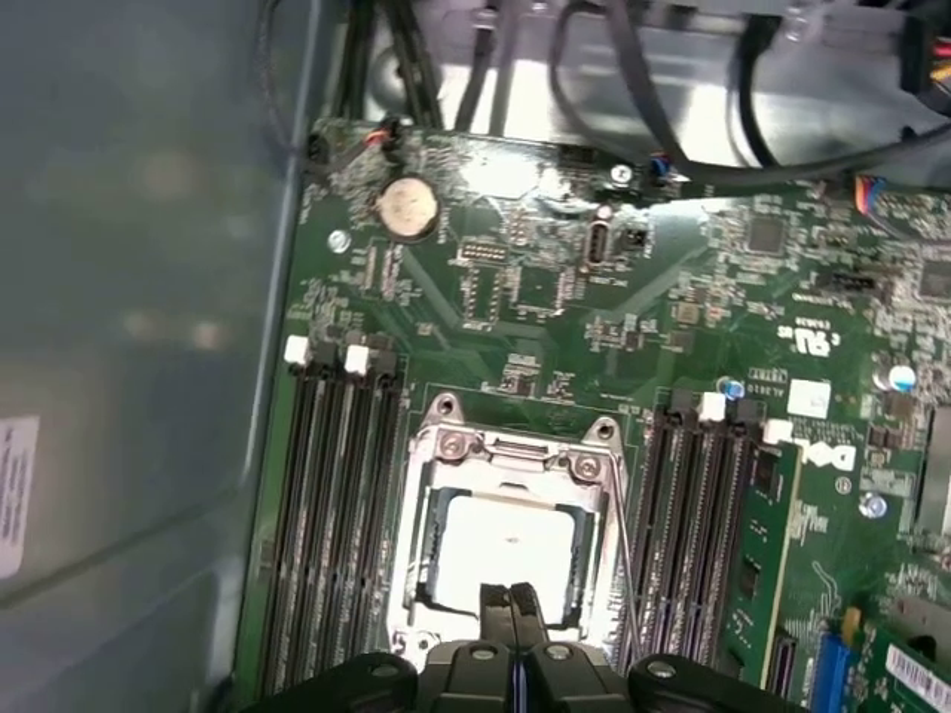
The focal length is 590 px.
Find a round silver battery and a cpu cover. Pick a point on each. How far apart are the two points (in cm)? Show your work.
Round silver battery: at (404, 208), depth ≈ 20.1 cm
Cpu cover: at (513, 453), depth ≈ 19.9 cm
Difference across the image ≈ 9.1 cm
Depth difference = 20.1 - 19.9 = 0.2 cm
Distance = √(difference across the image² + depth difference²) = √(9.1² + 0.2²) = 9.1 cm
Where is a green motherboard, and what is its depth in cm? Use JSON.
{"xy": [595, 297], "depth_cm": 20.3}
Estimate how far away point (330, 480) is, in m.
0.206
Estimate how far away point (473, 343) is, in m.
0.206
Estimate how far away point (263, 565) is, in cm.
20.9
